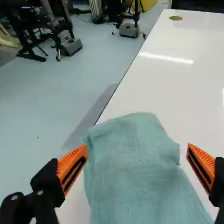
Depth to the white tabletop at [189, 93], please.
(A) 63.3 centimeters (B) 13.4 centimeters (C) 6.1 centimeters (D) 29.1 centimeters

D

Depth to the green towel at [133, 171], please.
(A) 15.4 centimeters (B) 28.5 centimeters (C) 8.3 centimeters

A

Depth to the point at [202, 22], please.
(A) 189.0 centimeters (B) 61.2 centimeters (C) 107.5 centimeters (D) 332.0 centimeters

B

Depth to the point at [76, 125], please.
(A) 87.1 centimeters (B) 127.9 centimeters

B

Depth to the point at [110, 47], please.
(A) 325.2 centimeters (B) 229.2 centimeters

B

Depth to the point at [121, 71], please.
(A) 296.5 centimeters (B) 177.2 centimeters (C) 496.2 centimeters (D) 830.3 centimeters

B

